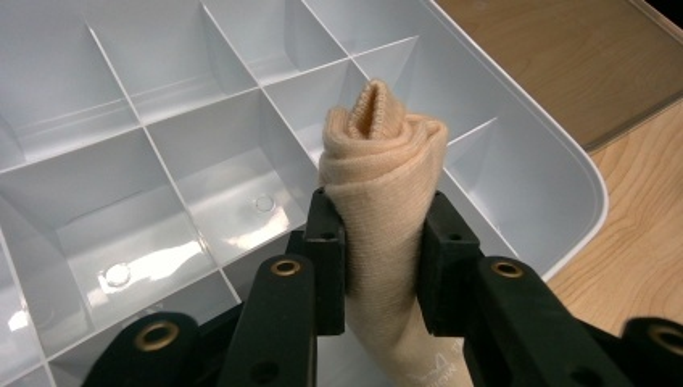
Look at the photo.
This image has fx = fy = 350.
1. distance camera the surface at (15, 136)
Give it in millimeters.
The camera is 202 mm from the surface at (15, 136).
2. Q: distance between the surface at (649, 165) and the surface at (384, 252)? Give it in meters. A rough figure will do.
About 0.35 m.
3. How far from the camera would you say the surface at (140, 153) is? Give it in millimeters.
The surface at (140, 153) sits about 176 mm away.
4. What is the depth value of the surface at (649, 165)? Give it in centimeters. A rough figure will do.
Approximately 31 cm.
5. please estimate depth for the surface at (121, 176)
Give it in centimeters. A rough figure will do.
About 18 cm.
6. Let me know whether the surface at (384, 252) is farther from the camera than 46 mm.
yep
